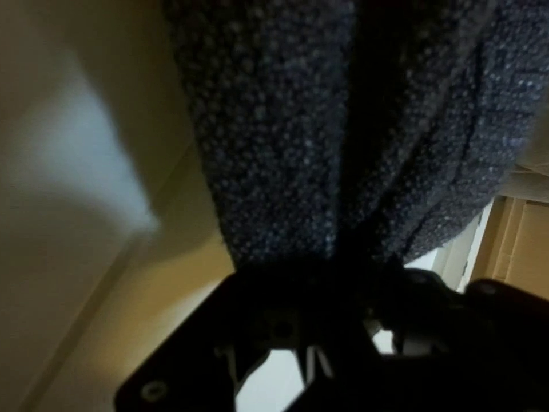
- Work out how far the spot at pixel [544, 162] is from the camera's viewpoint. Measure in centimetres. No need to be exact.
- It's roughly 34 cm from the lens.
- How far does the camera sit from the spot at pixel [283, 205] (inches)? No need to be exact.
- Its depth is about 4 in.
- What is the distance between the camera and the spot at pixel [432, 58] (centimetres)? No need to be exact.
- Looks like 9 cm.
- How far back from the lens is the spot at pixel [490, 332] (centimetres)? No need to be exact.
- 9 cm or so.
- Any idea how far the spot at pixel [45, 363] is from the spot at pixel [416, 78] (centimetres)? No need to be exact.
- It's about 12 cm.
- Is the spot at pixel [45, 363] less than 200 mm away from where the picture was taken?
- yep
